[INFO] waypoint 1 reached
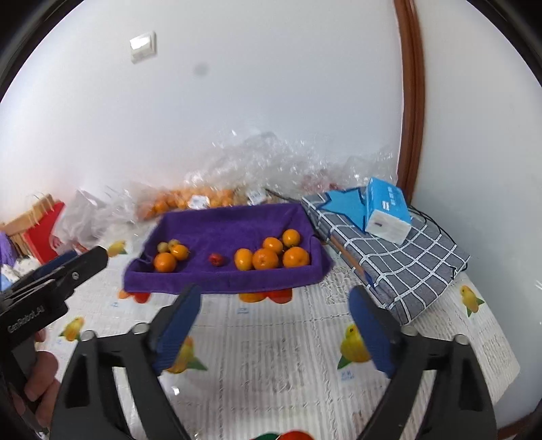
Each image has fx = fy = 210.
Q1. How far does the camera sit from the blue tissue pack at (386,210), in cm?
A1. 34.7 cm

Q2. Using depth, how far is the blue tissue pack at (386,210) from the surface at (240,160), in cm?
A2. 39.7 cm

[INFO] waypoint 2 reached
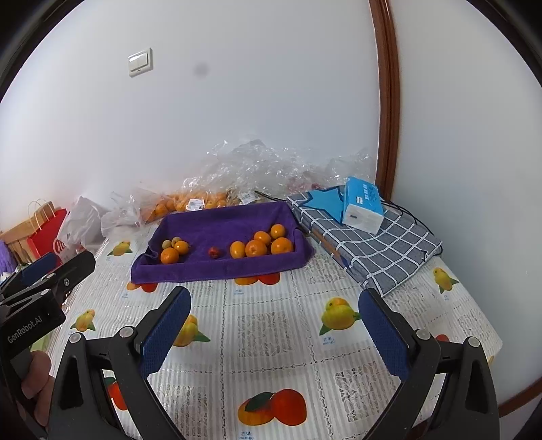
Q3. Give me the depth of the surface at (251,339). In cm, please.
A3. 26.8 cm

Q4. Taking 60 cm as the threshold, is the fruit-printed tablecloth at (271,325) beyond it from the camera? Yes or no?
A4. no

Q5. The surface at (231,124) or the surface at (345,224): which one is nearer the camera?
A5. the surface at (345,224)

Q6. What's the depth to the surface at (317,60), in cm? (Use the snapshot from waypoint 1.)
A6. 42.3 cm

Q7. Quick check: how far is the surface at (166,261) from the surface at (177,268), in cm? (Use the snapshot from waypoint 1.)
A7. 3.1 cm

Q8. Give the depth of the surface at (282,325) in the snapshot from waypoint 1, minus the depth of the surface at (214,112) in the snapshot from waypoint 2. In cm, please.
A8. -27.6 cm

